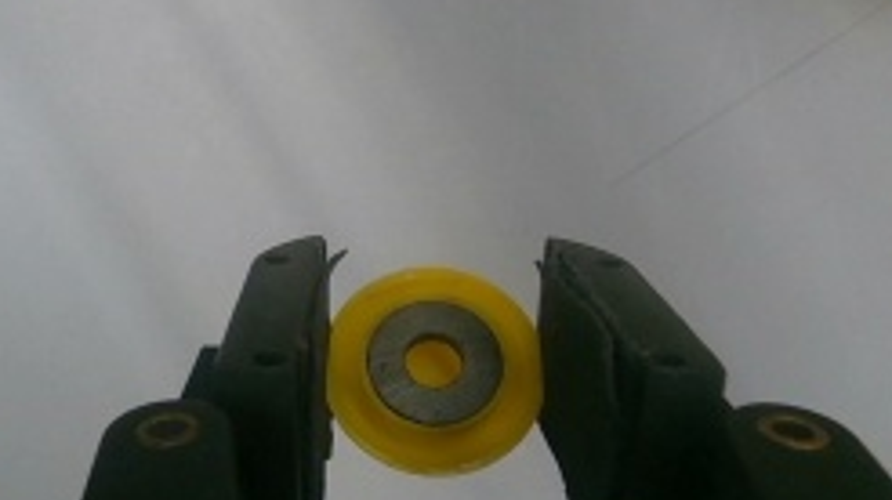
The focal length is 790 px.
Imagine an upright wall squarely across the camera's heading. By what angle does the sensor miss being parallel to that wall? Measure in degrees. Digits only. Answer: 82
